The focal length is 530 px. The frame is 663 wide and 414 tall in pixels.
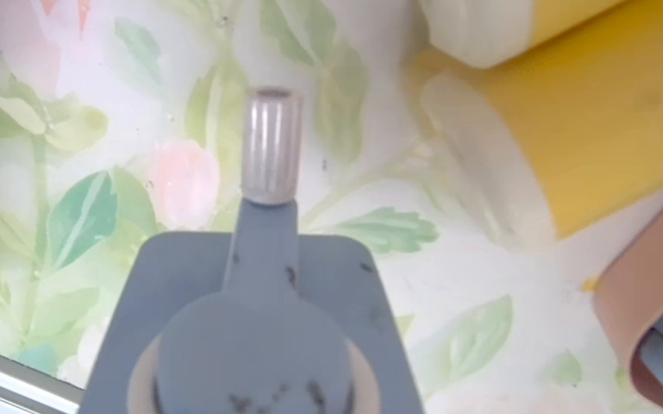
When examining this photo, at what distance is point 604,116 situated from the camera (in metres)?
0.135

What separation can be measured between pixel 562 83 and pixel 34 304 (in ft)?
0.758

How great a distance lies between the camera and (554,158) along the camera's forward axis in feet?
0.445

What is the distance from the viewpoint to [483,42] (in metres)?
0.128

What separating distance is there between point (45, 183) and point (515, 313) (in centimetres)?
22.0

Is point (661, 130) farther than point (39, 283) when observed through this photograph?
No

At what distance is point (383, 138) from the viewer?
218 mm

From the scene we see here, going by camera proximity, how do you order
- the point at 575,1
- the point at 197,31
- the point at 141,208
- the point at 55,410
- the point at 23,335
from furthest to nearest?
the point at 55,410
the point at 23,335
the point at 141,208
the point at 197,31
the point at 575,1

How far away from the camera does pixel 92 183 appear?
212 mm

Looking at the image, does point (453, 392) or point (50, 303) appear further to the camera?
point (453, 392)

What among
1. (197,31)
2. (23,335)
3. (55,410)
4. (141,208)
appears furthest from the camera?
(55,410)

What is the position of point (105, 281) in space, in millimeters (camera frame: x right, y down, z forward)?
(-107, 33, 232)

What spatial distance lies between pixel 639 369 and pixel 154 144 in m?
0.211

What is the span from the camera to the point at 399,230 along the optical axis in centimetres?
23.6

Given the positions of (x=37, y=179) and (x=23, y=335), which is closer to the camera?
(x=37, y=179)

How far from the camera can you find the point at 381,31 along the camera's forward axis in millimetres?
202

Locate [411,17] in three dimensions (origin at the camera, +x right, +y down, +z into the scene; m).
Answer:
(0.026, -0.063, 0.201)

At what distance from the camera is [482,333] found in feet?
0.863

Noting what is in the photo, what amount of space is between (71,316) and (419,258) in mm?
167

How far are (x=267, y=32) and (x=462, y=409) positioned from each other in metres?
0.202

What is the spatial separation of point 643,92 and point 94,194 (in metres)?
0.191

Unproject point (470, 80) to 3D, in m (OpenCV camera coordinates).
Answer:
(0.035, -0.030, 0.148)

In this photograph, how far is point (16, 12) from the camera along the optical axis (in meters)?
0.183
